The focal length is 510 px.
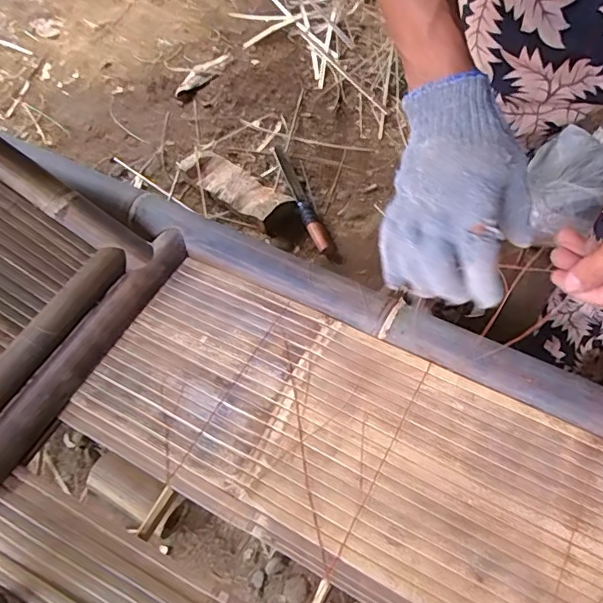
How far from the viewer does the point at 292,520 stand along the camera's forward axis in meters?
0.586

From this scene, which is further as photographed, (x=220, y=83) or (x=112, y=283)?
(x=220, y=83)

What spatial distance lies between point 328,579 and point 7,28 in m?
1.841

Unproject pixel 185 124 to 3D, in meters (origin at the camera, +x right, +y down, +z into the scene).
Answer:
(-0.308, -0.478, 1.408)

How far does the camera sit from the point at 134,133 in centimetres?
140.5

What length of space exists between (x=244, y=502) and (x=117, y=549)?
14.5 cm

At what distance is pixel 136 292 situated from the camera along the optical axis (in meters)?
0.742

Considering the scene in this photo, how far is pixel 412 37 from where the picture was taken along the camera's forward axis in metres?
0.375

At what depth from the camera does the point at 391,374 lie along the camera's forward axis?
0.652m

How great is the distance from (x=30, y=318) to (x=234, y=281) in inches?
10.44

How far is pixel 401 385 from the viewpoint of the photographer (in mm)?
643

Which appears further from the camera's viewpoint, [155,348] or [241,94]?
[241,94]

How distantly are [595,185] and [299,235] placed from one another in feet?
2.158

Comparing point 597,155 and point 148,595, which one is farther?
point 597,155

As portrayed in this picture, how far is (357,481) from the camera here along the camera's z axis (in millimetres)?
596

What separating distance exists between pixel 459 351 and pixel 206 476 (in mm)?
344

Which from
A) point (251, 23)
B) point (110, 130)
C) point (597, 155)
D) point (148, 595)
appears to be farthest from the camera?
point (251, 23)

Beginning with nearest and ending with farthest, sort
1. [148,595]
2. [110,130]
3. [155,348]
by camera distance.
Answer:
[148,595] < [155,348] < [110,130]

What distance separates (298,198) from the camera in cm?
121.1

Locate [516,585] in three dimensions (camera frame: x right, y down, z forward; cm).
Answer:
(22.6, 29.7, 52.1)

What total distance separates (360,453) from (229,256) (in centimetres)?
33.6

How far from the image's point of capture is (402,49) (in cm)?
38.2

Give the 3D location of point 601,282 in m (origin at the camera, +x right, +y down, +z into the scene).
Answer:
(0.240, -0.015, 0.387)
